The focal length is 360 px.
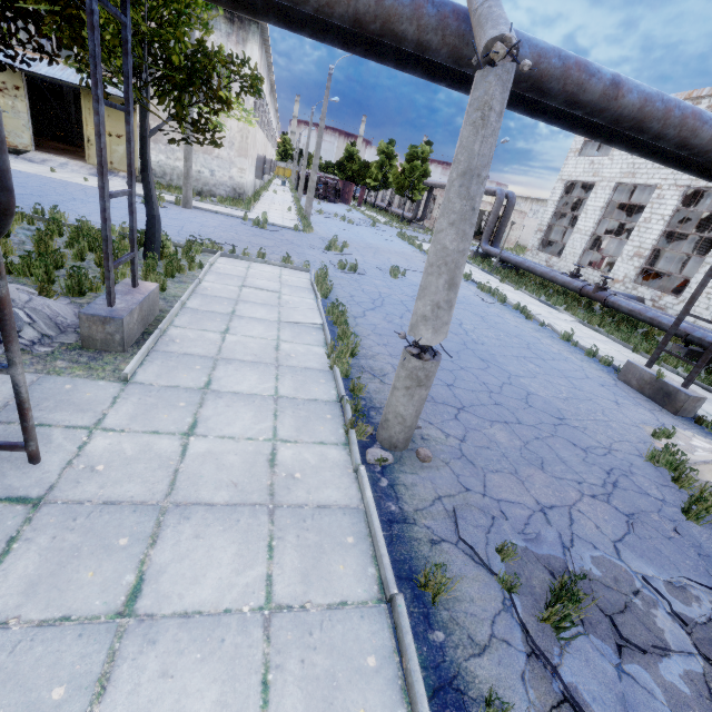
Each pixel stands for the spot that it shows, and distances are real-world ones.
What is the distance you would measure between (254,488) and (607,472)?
547cm

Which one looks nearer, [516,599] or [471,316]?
[516,599]

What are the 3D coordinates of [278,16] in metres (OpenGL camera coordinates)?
(-1.05, 4.64, -4.86)

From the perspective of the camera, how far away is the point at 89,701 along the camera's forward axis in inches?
84.7

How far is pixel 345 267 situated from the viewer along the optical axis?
14.0 metres

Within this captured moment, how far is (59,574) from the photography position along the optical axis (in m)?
2.70

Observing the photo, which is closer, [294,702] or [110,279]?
[294,702]

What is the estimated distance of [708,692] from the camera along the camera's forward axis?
304cm

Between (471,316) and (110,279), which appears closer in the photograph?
(110,279)

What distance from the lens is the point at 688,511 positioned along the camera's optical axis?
511cm

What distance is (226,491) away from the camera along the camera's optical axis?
3.71m

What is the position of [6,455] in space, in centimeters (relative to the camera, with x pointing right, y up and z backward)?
(-342, -97, -348)

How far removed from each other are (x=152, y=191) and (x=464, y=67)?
789 centimetres

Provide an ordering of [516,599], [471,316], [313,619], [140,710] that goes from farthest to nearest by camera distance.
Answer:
1. [471,316]
2. [516,599]
3. [313,619]
4. [140,710]

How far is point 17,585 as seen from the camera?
8.45 feet

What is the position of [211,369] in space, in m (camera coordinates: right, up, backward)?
(-2.29, -0.22, -5.65)

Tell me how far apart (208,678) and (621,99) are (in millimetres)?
8020

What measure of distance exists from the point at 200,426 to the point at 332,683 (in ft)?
9.85

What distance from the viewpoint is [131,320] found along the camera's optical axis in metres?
5.59

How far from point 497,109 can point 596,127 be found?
3970mm

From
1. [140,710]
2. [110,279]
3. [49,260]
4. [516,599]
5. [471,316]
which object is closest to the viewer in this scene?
[140,710]

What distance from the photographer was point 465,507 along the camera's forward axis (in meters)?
4.14

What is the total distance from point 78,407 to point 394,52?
6457mm
